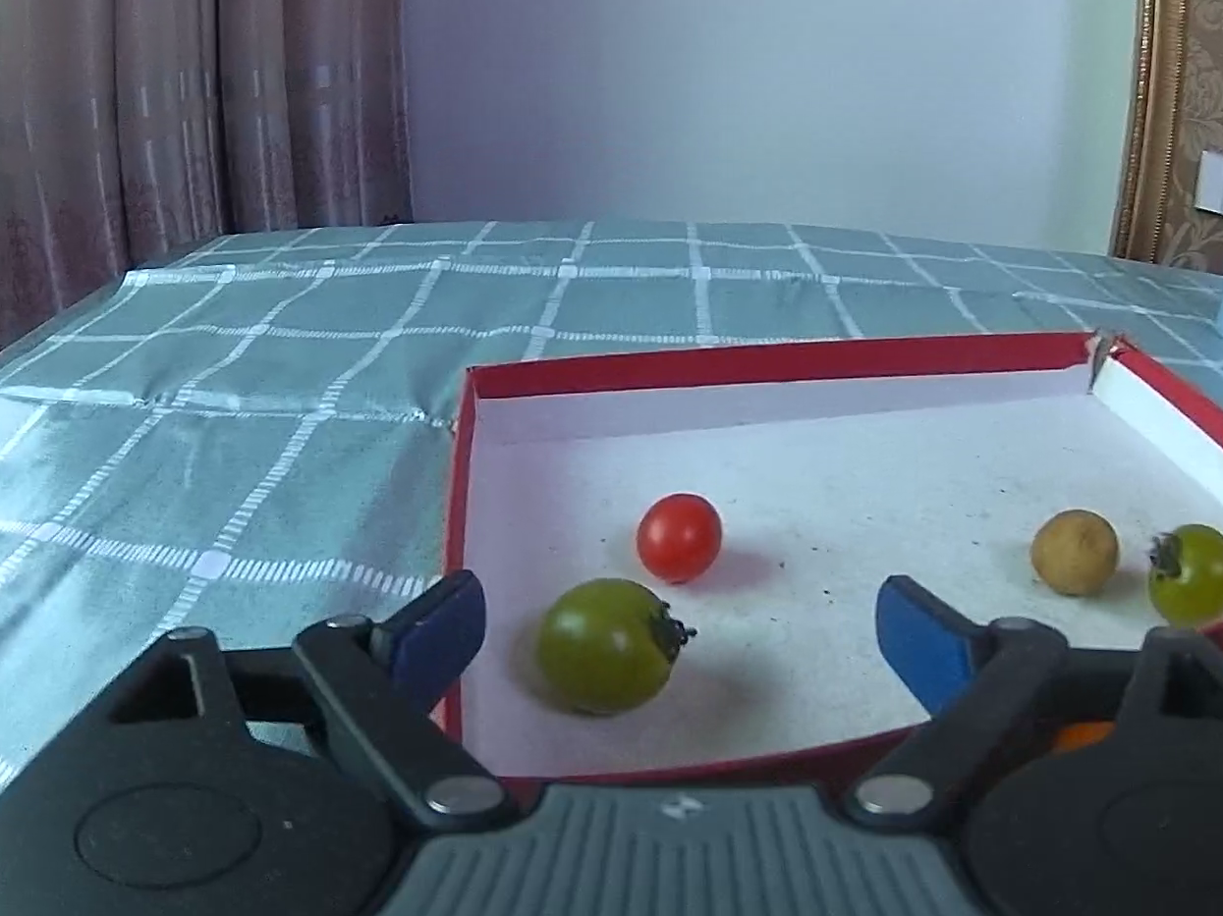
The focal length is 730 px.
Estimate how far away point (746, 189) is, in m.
1.17
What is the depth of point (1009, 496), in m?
0.27
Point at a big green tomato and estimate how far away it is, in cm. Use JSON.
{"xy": [607, 648], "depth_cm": 16.5}
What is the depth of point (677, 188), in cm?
119.2
